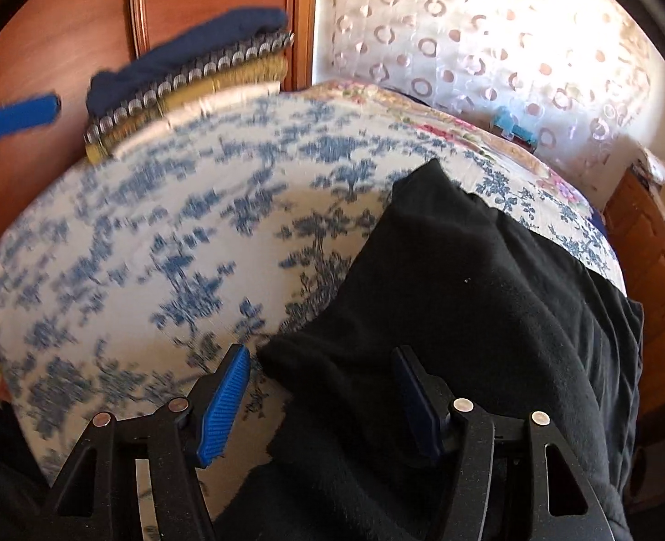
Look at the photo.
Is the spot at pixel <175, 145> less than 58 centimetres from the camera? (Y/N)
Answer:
Y.
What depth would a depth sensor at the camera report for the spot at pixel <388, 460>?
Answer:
11 centimetres.
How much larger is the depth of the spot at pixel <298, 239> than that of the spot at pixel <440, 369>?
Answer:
12 centimetres.
